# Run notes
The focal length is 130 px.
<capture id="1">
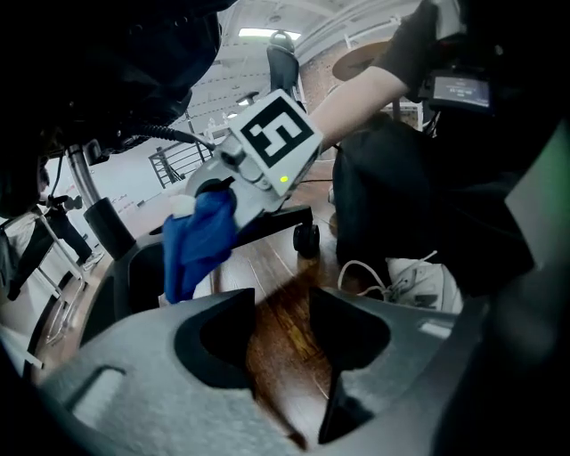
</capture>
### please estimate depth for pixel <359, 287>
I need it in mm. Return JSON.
{"estimate_mm": 195}

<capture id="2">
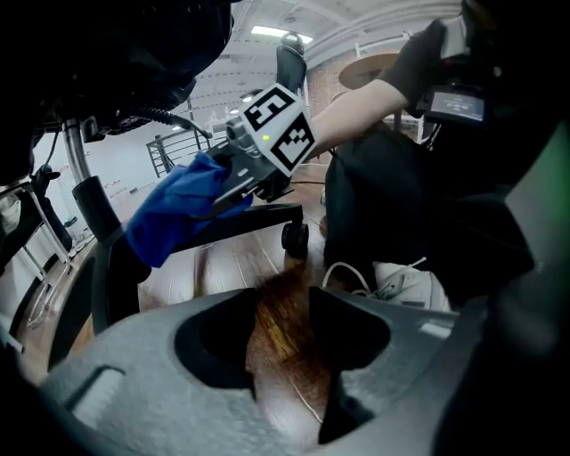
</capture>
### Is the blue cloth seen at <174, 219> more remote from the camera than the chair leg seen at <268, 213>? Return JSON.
{"estimate": false}

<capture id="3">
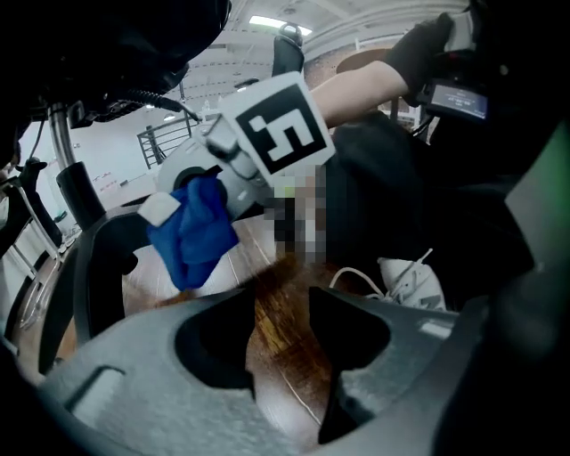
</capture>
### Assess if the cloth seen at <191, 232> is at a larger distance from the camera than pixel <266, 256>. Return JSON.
{"estimate": false}

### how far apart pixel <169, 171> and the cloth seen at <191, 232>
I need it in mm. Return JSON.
{"estimate_mm": 75}

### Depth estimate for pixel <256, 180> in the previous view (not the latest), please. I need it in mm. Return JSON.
{"estimate_mm": 147}

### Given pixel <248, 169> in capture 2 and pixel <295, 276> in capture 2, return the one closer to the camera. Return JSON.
{"estimate": "pixel <248, 169> in capture 2"}

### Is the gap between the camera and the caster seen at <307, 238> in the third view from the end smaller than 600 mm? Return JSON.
{"estimate": true}

